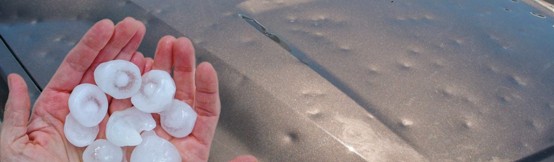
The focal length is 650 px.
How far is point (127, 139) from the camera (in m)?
0.507
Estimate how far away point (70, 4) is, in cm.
60.8
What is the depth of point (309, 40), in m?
0.569
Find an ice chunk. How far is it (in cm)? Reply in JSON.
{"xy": [128, 126], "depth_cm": 50.9}
